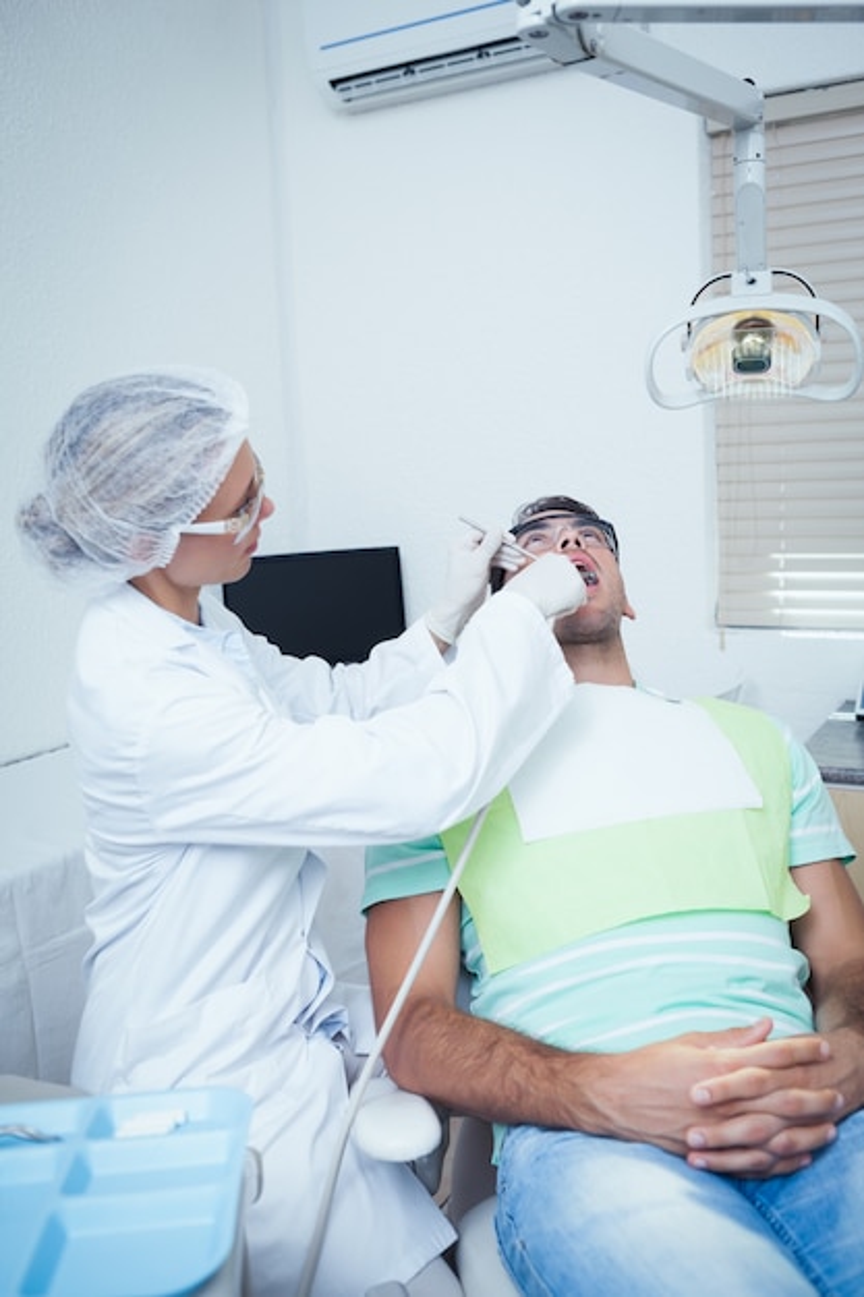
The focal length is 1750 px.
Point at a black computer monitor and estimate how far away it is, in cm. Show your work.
Location: (324, 601)
Edge pixels: (226, 601), (402, 599)
Size in the image = sqrt((402 - 226)^2 + (601 - 599)^2) = 176 px
Actual size ≈ 35.3 cm
Depth = focal length * actual size / size in the image = 1750 * 35.3 / 176 = 351.0 cm
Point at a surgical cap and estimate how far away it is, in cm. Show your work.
Location: (133, 471)
Edge pixels: (46, 564), (224, 376)
Size in the image = sqrt((224 - 46)^2 + (564 - 376)^2) = 259 px
Actual size ≈ 28.8 cm
Depth = focal length * actual size / size in the image = 1750 * 28.8 / 259 = 194.6 cm
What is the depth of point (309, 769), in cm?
183.7
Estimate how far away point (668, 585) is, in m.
3.36
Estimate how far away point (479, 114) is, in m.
3.40
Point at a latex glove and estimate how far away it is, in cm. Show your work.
Location: (465, 583)
Edge pixels: (440, 639), (490, 529)
Size in the image = sqrt((490 - 440)^2 + (639 - 529)^2) = 121 px
Actual size ≈ 15.5 cm
Depth = focal length * actual size / size in the image = 1750 * 15.5 / 121 = 224.2 cm
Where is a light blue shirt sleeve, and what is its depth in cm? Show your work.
Location: (813, 815)
Edge pixels: (788, 734), (825, 858)
Size in the image = sqrt((825 - 788)^2 + (858 - 734)^2) = 129 px
Actual size ≈ 16.0 cm
Depth = focal length * actual size / size in the image = 1750 * 16.0 / 129 = 217.1 cm
